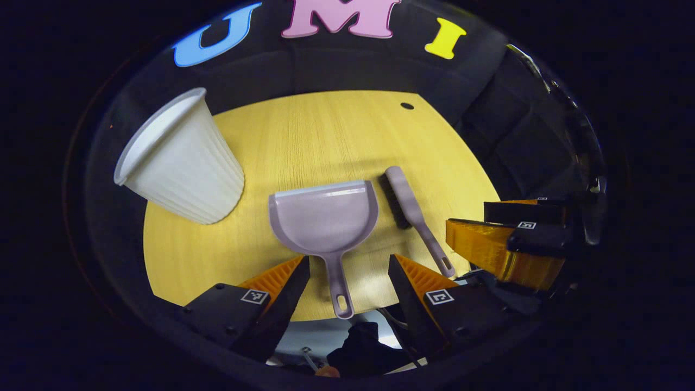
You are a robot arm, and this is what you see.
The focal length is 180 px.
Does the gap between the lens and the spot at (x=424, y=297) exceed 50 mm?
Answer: Yes
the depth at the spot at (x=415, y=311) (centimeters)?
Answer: 7.2 cm
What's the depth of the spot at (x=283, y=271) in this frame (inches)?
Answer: 4.4 in
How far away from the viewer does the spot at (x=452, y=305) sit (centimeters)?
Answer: 5.8 cm
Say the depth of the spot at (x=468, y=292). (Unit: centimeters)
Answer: 6.4 cm
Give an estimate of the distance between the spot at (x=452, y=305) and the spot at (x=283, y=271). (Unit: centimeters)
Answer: 11.1 cm
